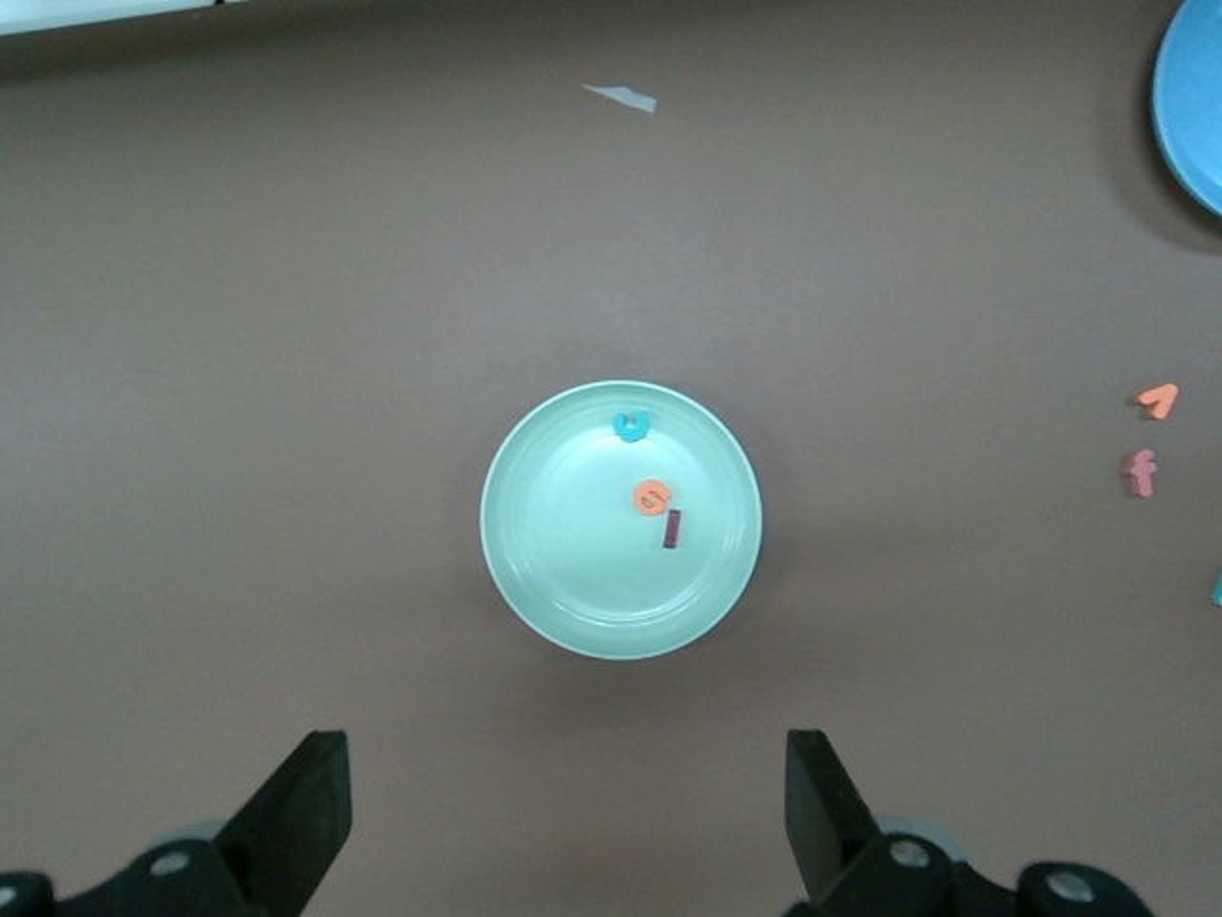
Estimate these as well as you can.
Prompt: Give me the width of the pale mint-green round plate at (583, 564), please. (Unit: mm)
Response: It measures about 196 mm.

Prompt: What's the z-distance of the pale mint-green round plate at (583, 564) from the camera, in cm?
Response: Estimated at 54.1 cm.

